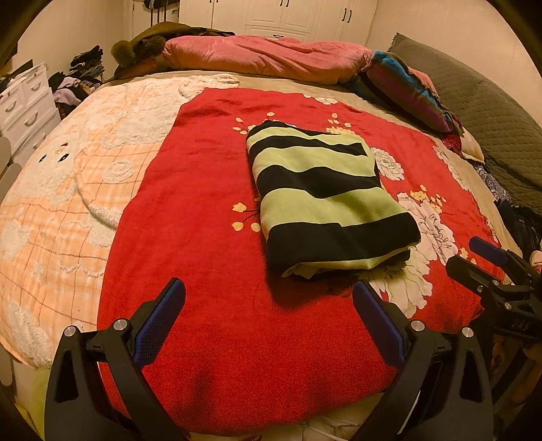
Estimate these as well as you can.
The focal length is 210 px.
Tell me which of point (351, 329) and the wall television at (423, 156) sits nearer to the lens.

Not visible.

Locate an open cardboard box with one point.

No open cardboard box in view.

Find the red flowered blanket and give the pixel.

(210, 210)

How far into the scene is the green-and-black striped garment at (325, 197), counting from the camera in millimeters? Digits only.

237

